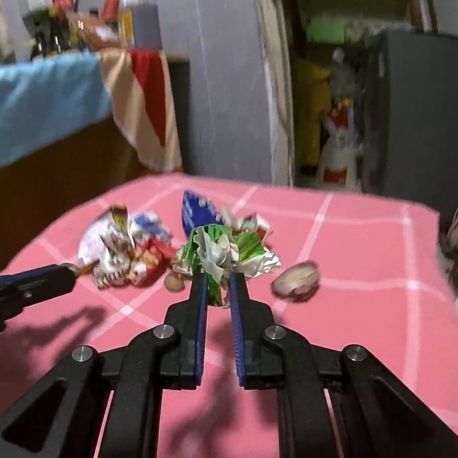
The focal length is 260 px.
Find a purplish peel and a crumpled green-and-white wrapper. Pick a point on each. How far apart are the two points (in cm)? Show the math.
Purplish peel: pixel (296, 280), depth ≈ 19.2 cm
Crumpled green-and-white wrapper: pixel (221, 254), depth ≈ 12.3 cm
Offset in the image plane ≈ 6.8 cm
Depth offset = 19.2 - 12.3 = 6.9 cm
Distance = √(offset in the image plane² + depth offset²) = √(6.8² + 6.9²) = 9.7 cm
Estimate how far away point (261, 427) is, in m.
0.107
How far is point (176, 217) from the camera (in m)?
0.329
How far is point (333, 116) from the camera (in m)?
1.336
